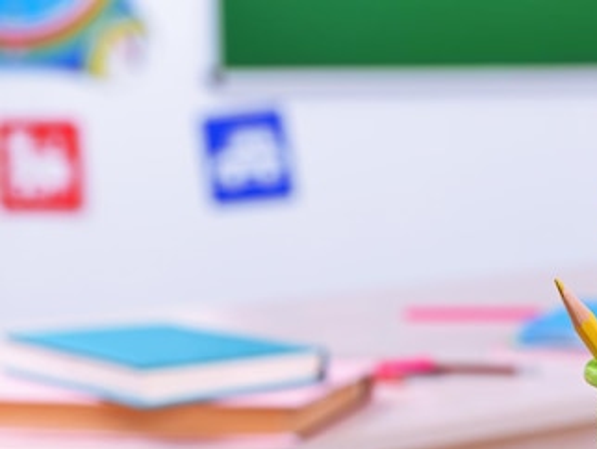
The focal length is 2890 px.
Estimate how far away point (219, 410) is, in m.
1.549
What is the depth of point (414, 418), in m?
1.616
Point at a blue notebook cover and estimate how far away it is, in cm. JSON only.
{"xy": [154, 346], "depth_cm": 161.3}
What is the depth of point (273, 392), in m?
1.578
